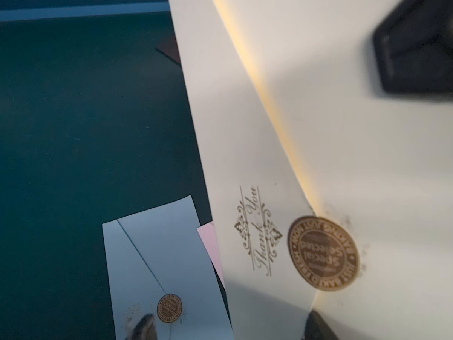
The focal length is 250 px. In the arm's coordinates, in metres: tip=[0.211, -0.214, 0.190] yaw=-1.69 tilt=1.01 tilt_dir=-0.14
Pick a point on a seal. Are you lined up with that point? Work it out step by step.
Seal: at (323, 253)
Where the gripper would land if lowered straight down: (222, 329)
Error right in the image ≈ 0.029 m
Error up in the image ≈ 0.017 m
Image right, in the arm's axes = (cos(yaw), sin(yaw)) = (cos(-1.69), sin(-1.69)) = (-0.119, -0.993)
Image up, in the arm's axes = (-sin(yaw), cos(yaw)) = (0.993, -0.119)
Move = error right · image right + error up · image up = 0.029 · (-0.119, -0.993) + 0.017 · (0.993, -0.119) = (0.013, -0.031) m
Target = tip + move = (0.211, -0.214) + (0.013, -0.031) = (0.224, -0.245) m
Distance to move = √(0.013² + (-0.031)²) = 0.034 m
Lined up (within 0.02 m)? 0.034 ≥ 0.02, so no
